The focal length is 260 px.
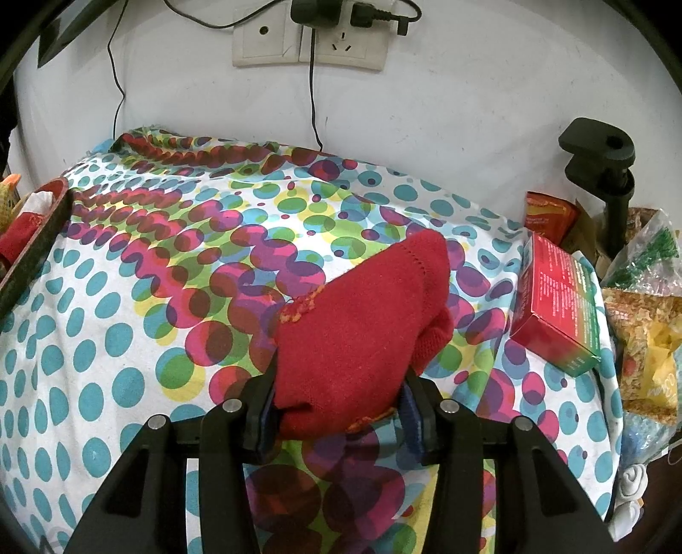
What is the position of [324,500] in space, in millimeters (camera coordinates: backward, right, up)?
(-86, -7, -92)

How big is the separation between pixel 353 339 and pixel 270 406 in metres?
0.036

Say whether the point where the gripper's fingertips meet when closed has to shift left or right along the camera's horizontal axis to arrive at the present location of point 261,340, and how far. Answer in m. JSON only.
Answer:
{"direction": "left", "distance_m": 0.043}

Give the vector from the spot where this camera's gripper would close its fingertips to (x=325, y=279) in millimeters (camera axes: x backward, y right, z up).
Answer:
(-36, -10, 43)

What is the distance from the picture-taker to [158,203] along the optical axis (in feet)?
0.679

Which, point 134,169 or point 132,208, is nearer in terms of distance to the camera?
point 132,208

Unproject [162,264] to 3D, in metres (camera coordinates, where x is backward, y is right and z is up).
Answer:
(-0.159, -0.130, 0.018)

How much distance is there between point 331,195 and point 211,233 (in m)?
0.103

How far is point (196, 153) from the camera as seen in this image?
0.261 metres

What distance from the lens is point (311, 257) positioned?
177mm

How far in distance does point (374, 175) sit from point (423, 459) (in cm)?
25.2

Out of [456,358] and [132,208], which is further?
[132,208]

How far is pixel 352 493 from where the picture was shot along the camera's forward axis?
89 millimetres

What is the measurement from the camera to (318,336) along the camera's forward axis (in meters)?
0.088

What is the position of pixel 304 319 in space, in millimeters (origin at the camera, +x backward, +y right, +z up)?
(-95, -13, -11)

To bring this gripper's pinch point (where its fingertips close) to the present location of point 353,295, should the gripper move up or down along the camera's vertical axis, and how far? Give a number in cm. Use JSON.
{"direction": "up", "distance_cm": 3.4}

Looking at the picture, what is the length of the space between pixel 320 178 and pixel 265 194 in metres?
0.061

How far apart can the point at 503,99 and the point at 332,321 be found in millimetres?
261

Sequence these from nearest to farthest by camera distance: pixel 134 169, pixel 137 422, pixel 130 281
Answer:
1. pixel 137 422
2. pixel 130 281
3. pixel 134 169

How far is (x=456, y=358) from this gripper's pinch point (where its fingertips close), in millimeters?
64

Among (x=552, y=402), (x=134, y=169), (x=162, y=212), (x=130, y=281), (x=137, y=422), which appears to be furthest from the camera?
(x=134, y=169)

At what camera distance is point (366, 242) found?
19.1 cm

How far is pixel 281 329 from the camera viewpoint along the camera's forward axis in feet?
0.329

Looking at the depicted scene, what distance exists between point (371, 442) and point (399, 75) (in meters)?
0.288

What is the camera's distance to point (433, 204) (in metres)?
0.240

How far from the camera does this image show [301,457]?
0.324 feet

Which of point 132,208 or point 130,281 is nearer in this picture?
point 130,281
